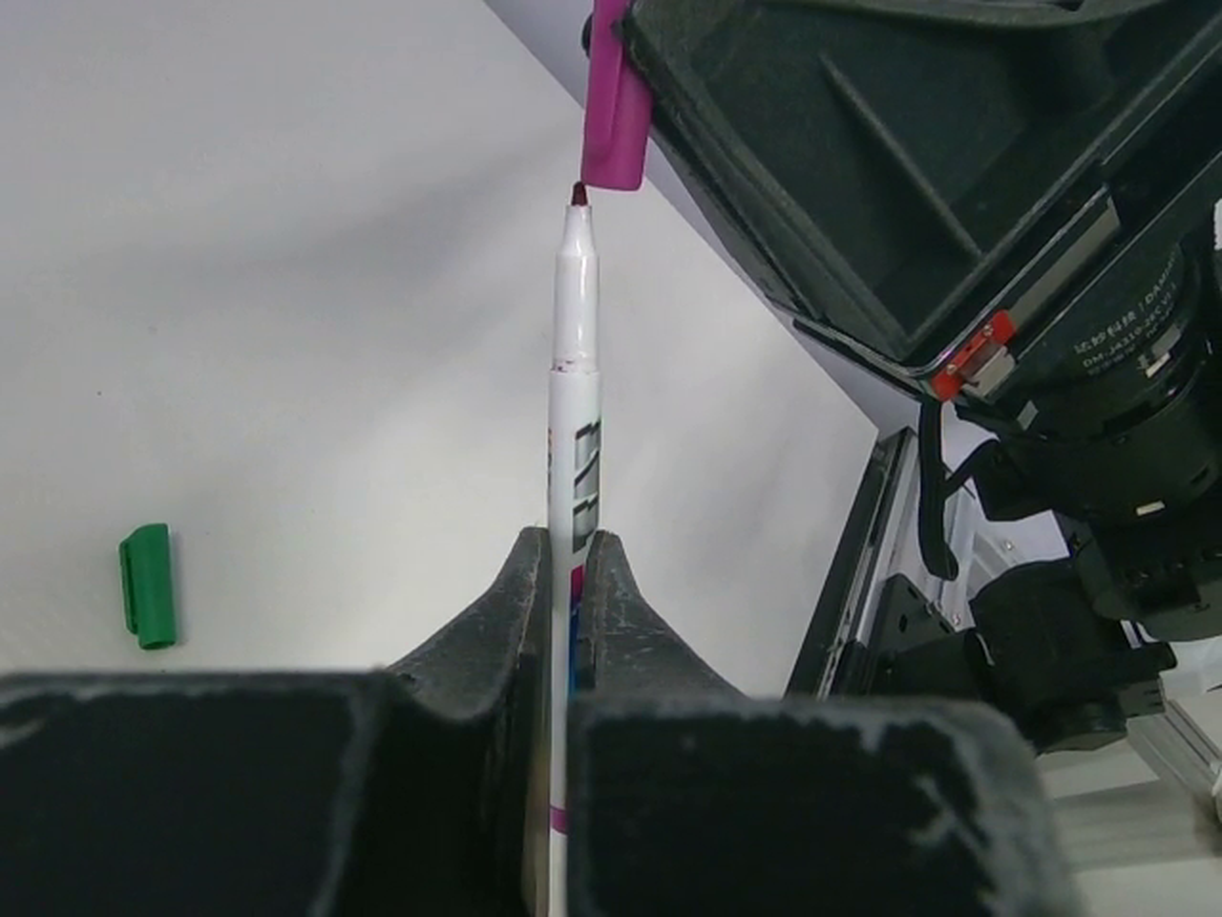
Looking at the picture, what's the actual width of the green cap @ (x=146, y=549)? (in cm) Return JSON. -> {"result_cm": 1.5}
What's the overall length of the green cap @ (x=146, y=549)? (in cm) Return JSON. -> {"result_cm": 4.2}
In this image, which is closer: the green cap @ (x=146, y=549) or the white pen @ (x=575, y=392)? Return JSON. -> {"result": "white pen"}
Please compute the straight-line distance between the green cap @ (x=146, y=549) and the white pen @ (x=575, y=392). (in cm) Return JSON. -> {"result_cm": 19.5}
